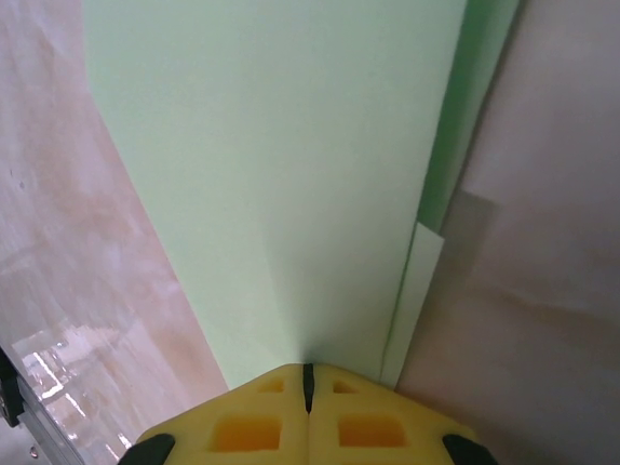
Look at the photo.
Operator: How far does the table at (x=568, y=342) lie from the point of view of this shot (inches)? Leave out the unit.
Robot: 2
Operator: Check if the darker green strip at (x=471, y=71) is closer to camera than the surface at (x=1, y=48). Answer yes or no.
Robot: yes
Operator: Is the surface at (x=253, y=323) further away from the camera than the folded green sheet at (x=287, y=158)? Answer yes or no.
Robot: yes
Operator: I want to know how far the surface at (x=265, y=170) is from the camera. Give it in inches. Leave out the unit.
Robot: 3
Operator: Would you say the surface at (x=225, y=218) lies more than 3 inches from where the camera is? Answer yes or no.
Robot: yes
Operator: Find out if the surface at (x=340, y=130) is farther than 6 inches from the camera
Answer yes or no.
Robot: no
